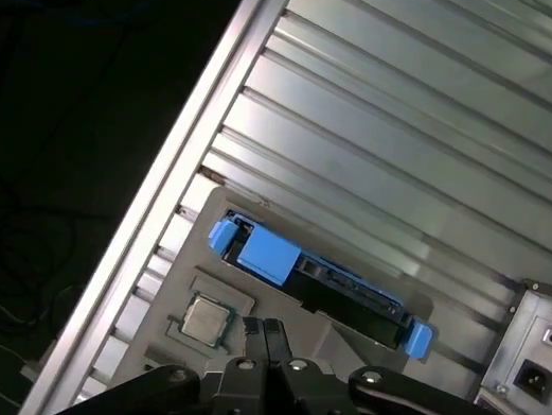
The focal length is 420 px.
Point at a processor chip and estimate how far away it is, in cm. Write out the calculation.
Position in the image: (207, 318)
Edge pixels: (187, 311), (225, 329)
Apparent size = sqrt((225 - 187)**2 + (329 - 311)**2) = 42 px
True size ~ 3.5 cm
Distance = focal length * true size / apparent size = 420 * 3.5 / 42 = 35.0 cm
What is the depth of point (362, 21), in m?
0.379
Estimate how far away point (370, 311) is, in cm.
21.2
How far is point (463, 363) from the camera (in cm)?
36.7
